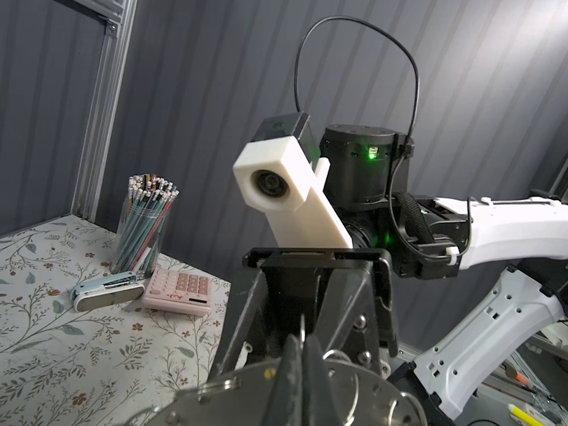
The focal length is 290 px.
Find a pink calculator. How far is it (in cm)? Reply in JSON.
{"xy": [177, 291], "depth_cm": 56.5}
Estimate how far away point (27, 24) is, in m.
0.494
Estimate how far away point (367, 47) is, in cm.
61.1
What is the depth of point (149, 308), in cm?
52.8
